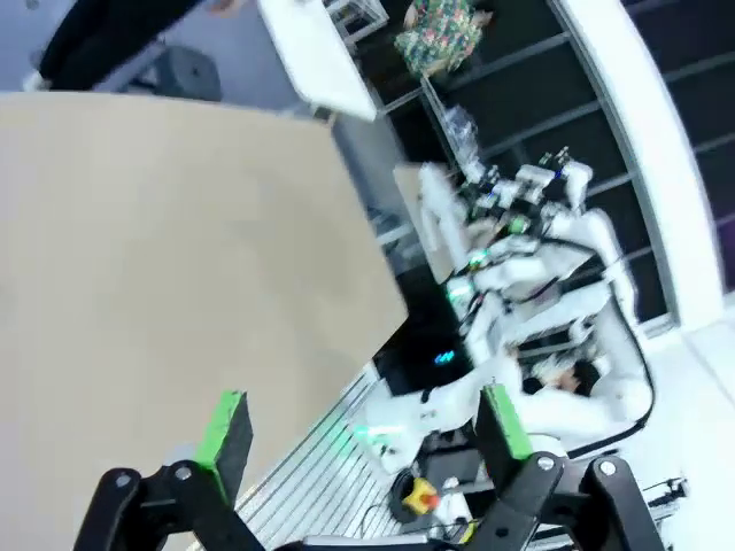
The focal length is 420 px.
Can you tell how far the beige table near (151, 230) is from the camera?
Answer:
0.50 m
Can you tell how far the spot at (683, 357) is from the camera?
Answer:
3.00 m
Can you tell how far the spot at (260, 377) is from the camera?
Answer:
0.59 m
